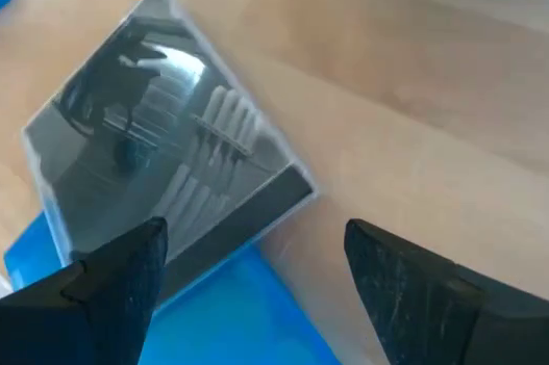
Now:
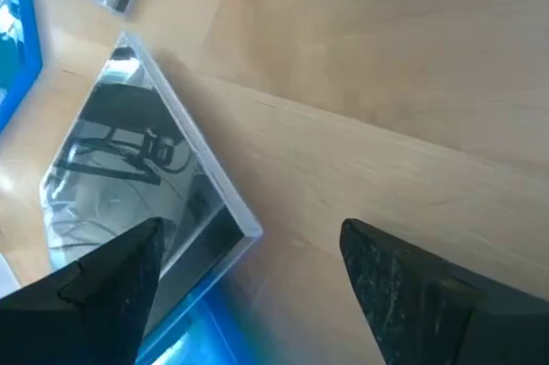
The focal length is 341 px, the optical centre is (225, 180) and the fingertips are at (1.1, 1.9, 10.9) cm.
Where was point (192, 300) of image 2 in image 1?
[230, 255]
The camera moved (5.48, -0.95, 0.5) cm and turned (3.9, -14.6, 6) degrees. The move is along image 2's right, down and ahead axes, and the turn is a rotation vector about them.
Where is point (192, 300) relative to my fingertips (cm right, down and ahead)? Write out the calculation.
In image 1: (230, 255)
Lens distortion: small
Without the rotation = (230, 255) rotated by (-3.9, 14.6, -6) degrees = (330, 278)
Disparity in x = 330 − 192 = 138 px
Pixels from centre = 330 − 225 = 105 px
Depth = (focal length × move right − pixels from centre × move ahead) / disparity = (341 × 5.48 − 105 × 0.5) / 138 = (1868.68 − 52.5) / 138 = 1816.18 / 138 = 13.2 cm
Right of the camera = (x − centre x) × depth / focal length = (192 − 225) × 13.2 / 341 = -1.3 cm
Down from the camera = (y − centre y) × depth / focal length = (300 − 180) × 13.2 / 341 = 4.6 cm
From the fingertips = (right, down, depth) − fingertips = (-1.3, 4.6, 13.2) − (1.1, 1.9, 10.9) = (-2.4, 2.7, 2.3) cm
Would closing now pinch that exact spot? no
